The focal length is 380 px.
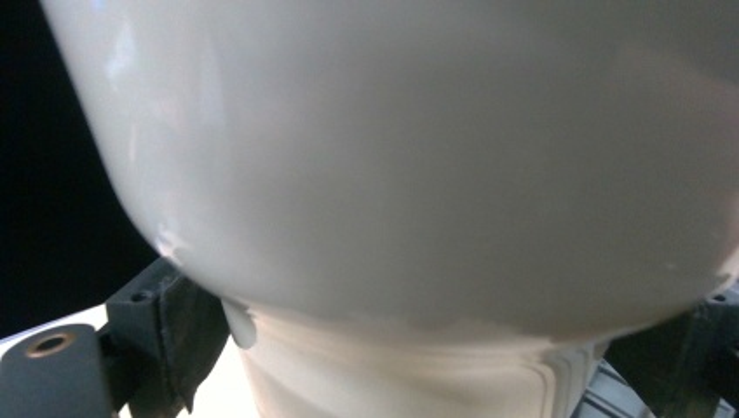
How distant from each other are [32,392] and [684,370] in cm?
10.2

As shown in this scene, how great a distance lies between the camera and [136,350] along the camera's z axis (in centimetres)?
6.5

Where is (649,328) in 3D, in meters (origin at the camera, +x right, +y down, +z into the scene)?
(0.052, 0.022, 0.070)

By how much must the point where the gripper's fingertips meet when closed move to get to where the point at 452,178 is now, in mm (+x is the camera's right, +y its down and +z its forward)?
(2, -11, -62)

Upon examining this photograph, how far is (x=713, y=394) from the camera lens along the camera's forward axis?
6.6cm

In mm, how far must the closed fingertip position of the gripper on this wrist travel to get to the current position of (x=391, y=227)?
59

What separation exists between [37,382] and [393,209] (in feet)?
0.183

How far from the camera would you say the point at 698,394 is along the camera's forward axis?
0.066 metres

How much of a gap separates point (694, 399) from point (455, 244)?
0.054 m

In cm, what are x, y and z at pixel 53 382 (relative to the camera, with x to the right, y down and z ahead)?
(-4.5, 2.5, 5.3)

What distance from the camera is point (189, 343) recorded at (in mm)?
71

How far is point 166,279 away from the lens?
0.070 m

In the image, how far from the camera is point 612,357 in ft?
0.252

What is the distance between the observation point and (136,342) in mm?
64

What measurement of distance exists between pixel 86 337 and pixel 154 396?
1.6 centimetres

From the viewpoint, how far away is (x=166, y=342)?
2.60 inches

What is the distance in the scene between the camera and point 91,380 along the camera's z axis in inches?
2.11

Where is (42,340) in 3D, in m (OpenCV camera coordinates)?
(-0.053, 0.021, 0.061)
